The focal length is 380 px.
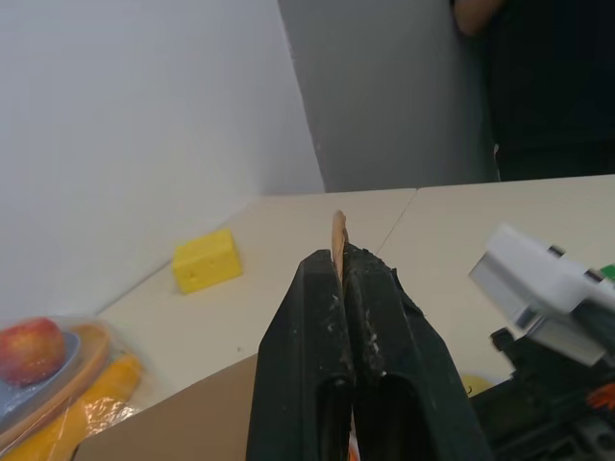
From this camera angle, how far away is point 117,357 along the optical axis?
423 millimetres

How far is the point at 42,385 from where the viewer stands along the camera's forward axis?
372mm

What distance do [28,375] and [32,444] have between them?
9.2cm

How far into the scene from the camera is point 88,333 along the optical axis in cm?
44.3

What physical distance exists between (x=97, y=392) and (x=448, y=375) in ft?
1.408

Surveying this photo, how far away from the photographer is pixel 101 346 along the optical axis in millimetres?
418

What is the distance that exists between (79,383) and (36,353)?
0.078 m

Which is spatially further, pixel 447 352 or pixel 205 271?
pixel 205 271

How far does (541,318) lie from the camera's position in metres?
0.122

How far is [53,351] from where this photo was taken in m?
0.414

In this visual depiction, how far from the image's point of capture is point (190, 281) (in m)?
0.605

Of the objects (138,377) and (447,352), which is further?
(138,377)

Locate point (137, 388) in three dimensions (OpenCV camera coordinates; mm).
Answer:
(-193, 177, 405)

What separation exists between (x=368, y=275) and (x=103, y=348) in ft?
1.439

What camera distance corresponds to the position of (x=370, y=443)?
6.2 centimetres

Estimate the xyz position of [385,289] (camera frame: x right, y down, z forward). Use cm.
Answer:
(1.3, 1.2, 7.1)

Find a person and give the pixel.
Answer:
(538, 86)

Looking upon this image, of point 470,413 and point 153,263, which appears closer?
point 470,413
